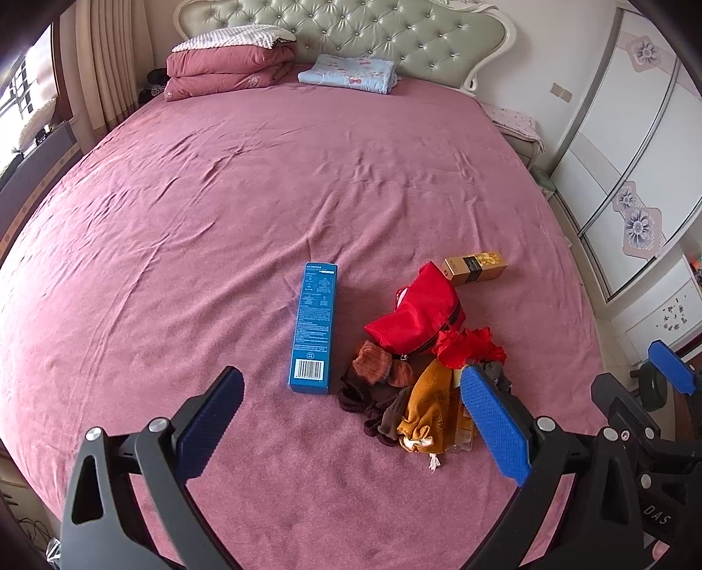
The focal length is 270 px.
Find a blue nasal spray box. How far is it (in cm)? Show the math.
Location: (310, 359)
Endpoints: (295, 326), (332, 329)
Size in pixels = √((332 − 295)² + (329 − 326)²) = 37 px
Actual size ≈ 4.5 cm
Depth = focal length × actual size ÷ size in pixels = 270 × 4.5 ÷ 37 = 32.8 cm
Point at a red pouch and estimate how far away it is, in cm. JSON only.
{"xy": [428, 309], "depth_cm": 34.8}
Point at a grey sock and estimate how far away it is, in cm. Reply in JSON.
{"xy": [393, 414], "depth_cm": 28.1}
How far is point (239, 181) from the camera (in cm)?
53.0
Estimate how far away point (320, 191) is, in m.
0.531
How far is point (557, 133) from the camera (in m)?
1.350
